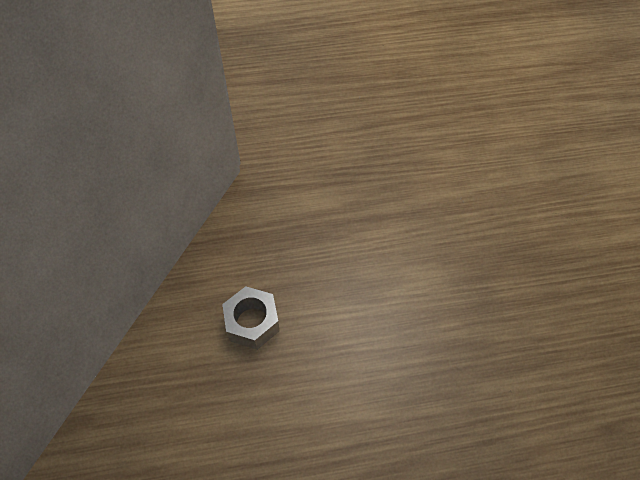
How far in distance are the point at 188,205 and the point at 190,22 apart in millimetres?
118

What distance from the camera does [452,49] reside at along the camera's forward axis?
476 millimetres

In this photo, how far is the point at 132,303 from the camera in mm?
317

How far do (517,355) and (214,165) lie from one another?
0.235 meters

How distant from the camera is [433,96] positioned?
44.2cm

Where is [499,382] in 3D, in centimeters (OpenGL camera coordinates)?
(11.0, -8.7, -31.0)

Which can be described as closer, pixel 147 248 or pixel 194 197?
pixel 147 248

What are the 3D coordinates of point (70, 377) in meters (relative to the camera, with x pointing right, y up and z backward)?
(-0.140, -0.077, -0.284)

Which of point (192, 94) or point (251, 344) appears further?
point (251, 344)

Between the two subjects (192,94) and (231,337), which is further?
(231,337)

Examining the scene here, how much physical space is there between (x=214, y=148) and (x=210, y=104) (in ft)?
0.114

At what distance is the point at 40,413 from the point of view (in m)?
0.271

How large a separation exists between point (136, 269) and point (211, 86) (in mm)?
120

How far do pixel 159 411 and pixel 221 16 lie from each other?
1.235 ft

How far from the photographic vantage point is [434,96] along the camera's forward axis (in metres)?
0.442

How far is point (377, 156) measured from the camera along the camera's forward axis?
405 mm

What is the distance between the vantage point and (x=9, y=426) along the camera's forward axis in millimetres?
251

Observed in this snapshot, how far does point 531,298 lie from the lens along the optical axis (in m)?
0.341

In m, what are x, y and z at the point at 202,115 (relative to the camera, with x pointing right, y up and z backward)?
(-0.072, 0.076, -0.311)

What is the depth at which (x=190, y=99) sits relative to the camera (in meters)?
0.293

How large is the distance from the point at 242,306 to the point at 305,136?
160 millimetres
